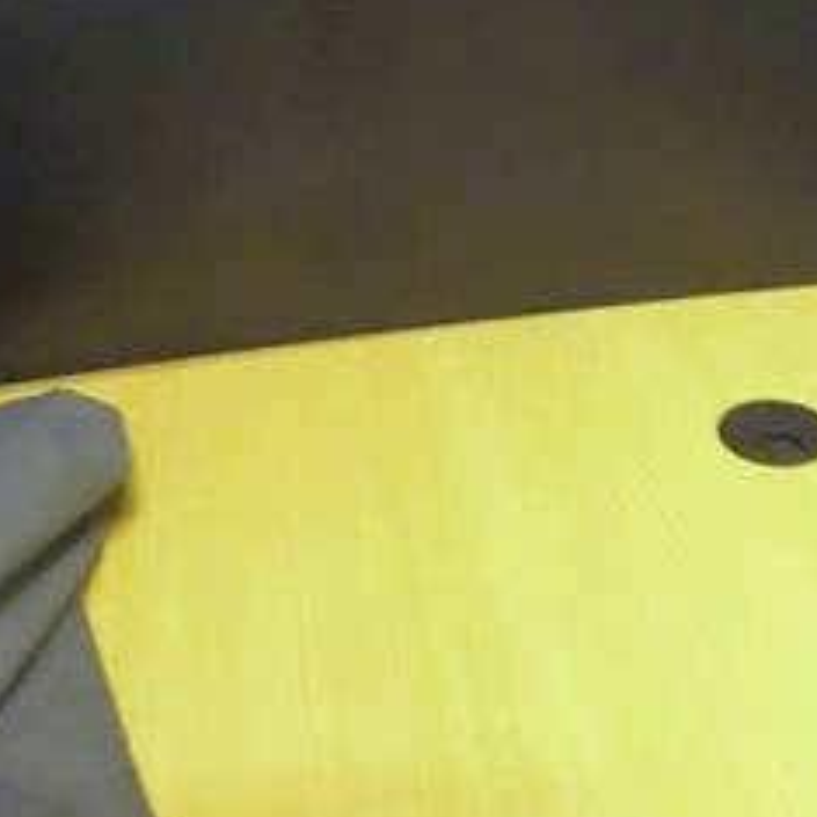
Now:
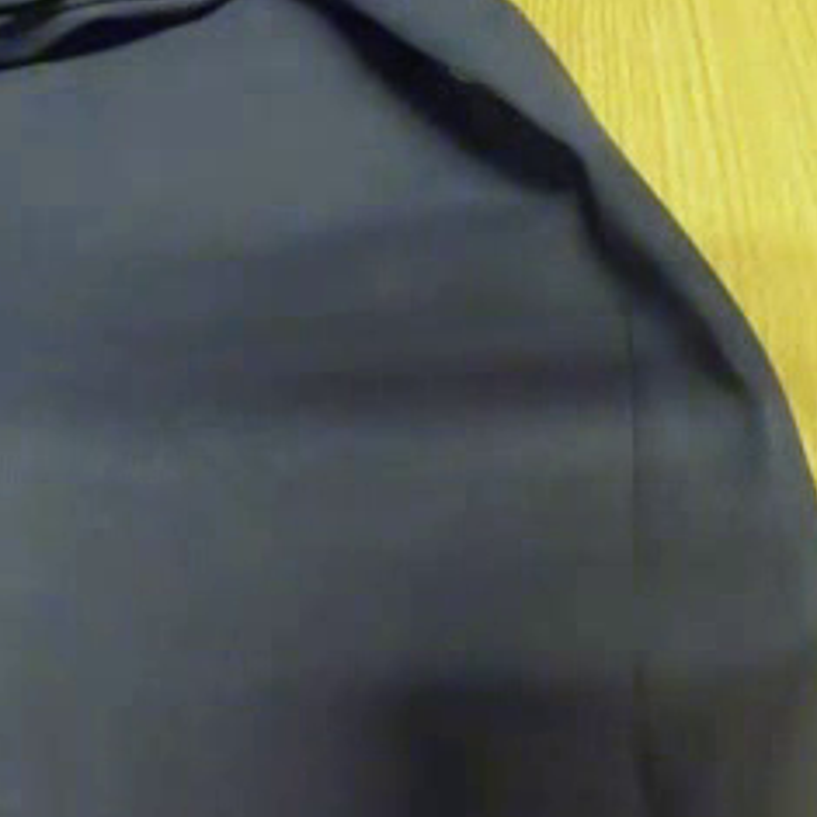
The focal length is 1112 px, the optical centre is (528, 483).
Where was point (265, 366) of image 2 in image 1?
out of view
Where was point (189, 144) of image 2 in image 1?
out of view
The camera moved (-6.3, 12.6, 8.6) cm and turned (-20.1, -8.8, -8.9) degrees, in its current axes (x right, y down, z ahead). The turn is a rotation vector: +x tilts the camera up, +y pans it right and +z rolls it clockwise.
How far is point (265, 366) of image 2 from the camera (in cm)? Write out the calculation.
Match in image 1: out of view, so can't triangulate
Estimated depth ≈ 19.0 cm
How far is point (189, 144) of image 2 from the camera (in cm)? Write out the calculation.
Match in image 1: out of view, so can't triangulate
Estimated depth ≈ 22.9 cm
